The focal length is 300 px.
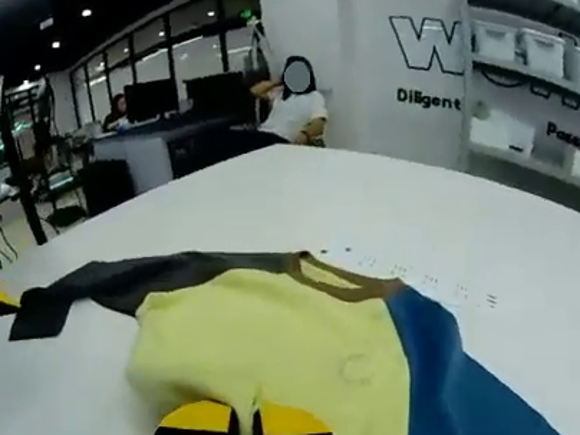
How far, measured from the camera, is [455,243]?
1.378 ft

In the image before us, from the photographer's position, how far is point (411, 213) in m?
0.520

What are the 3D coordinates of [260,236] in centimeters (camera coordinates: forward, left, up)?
(44.7, 4.3, -2.8)

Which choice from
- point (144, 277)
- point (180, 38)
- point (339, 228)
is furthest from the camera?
point (180, 38)

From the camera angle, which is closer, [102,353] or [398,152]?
[102,353]

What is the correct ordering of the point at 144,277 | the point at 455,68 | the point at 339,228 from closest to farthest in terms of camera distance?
the point at 144,277 → the point at 339,228 → the point at 455,68

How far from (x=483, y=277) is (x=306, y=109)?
1.859m

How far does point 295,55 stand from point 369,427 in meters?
2.311

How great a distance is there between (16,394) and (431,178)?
873 millimetres

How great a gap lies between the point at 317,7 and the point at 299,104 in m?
0.900

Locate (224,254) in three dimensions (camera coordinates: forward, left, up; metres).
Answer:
(0.395, 0.087, -0.049)

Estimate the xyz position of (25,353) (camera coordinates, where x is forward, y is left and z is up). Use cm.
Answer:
(21.3, 29.0, -14.3)

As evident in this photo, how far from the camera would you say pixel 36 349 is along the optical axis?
22.3cm

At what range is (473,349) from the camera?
23.7cm

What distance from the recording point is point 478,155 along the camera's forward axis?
1947mm

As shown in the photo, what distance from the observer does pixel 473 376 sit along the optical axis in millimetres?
207

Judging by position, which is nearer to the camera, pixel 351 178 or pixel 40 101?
pixel 351 178

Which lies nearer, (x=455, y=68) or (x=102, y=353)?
(x=102, y=353)

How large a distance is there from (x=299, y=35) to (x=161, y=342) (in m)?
2.496

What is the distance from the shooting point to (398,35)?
2035 millimetres

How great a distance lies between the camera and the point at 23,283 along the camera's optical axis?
1.103ft

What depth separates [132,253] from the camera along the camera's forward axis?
16.22 inches

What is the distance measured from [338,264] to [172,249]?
0.236 m
